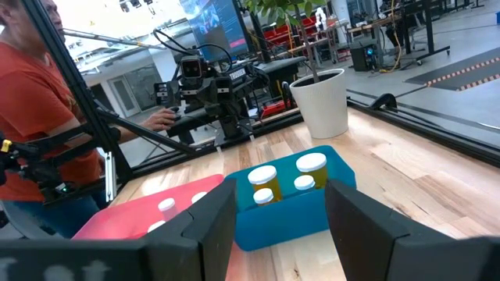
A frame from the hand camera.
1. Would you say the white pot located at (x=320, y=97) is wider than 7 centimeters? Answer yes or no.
Yes.
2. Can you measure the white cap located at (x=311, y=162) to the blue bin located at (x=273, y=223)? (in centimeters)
11.1 centimeters.
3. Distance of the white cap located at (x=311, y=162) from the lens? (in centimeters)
38.2 centimeters.
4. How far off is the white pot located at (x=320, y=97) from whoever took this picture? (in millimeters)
570 millimeters.
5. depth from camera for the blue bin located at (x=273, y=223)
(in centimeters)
32.6 centimeters.
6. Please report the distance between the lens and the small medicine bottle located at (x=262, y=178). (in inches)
15.3 inches.
